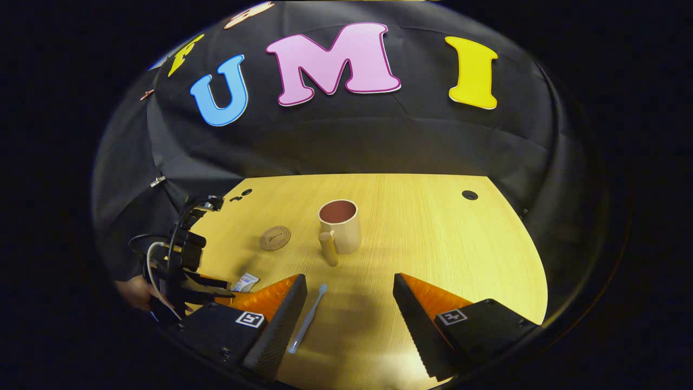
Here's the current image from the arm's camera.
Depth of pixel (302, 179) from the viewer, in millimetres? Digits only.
688

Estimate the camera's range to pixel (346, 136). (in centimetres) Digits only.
51.2

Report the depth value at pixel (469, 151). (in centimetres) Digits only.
45.9

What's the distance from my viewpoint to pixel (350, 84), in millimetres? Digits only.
370

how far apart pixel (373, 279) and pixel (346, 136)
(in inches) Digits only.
17.9

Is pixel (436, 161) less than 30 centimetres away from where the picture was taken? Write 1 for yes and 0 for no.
0

